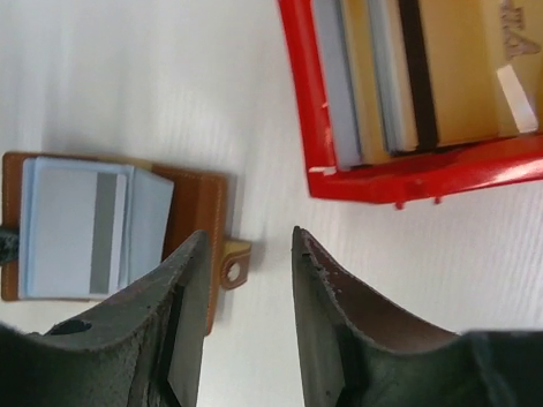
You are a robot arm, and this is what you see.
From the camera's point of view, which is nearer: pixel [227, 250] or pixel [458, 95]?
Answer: pixel [458, 95]
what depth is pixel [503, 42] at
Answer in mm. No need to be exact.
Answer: 208 mm
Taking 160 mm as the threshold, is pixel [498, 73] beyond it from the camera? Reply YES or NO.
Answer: YES
